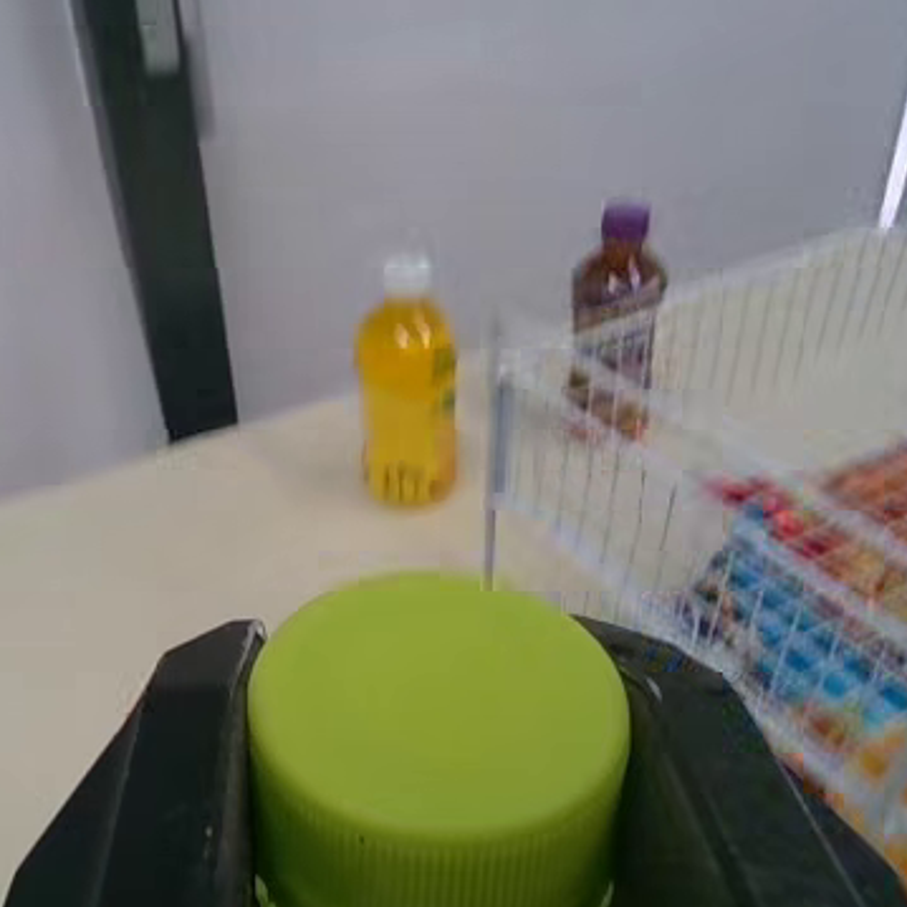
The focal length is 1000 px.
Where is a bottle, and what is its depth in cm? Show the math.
Pixel: (405, 342)
Endpoints: (406, 253), (406, 506)
Span in the image = 506 − 253 = 253 px
Actual span ≈ 15.8 cm
Depth = focal length × actual span / span in the image = 1000 × 15.8 / 253 = 62.5 cm
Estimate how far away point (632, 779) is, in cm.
7.6
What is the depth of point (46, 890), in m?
0.064
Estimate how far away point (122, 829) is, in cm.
6.6
